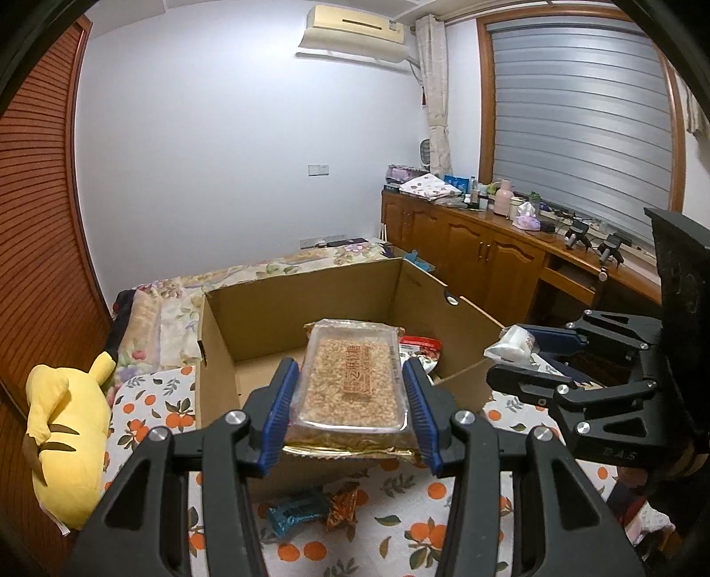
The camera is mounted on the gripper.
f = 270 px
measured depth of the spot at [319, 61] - 1.52 m
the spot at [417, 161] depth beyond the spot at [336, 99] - 0.57 m
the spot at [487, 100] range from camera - 1.44 m
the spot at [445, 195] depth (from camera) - 1.77 m
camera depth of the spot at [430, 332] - 0.38 m
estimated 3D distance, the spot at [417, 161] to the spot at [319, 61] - 1.30 m
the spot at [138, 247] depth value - 1.56 m
